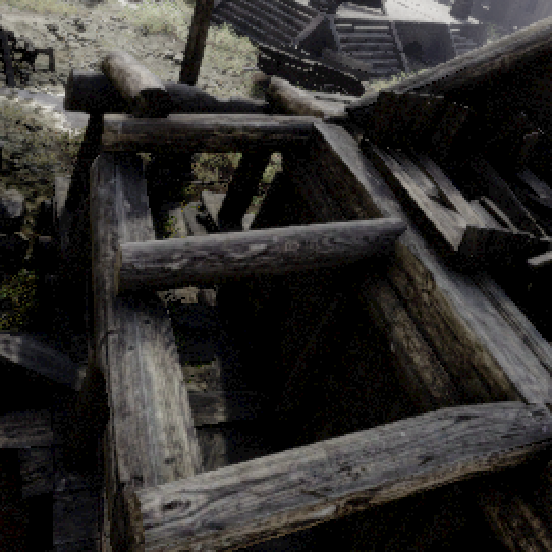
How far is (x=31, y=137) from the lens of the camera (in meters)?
12.3

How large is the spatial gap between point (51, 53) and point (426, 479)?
13.8m

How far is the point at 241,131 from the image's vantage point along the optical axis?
23.3 feet

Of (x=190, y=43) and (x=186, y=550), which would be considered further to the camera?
(x=190, y=43)

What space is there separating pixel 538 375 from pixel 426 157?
3.27 m

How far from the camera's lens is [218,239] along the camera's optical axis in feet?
17.6

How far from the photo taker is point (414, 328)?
5231 mm

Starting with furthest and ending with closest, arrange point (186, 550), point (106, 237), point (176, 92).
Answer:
point (176, 92) > point (106, 237) > point (186, 550)

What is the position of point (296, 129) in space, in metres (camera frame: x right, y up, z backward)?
(0.26, 1.68, -7.26)

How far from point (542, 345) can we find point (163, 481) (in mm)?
2772

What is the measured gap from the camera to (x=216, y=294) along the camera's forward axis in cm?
943

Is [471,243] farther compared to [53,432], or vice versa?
[53,432]

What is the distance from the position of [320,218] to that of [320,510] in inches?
144

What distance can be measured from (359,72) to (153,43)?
5.93 m

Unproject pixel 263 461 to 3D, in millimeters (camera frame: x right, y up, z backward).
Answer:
(-48, -1007, -3709)

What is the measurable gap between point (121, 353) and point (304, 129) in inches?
140

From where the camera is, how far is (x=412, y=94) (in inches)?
262

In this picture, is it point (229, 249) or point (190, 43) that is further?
point (190, 43)

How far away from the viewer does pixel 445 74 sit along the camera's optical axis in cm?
743

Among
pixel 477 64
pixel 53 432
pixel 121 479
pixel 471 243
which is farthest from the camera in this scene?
pixel 477 64

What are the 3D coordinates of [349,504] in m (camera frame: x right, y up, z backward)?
(0.42, -1.24, -3.68)

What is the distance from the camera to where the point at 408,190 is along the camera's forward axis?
19.7 feet

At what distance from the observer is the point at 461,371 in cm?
468
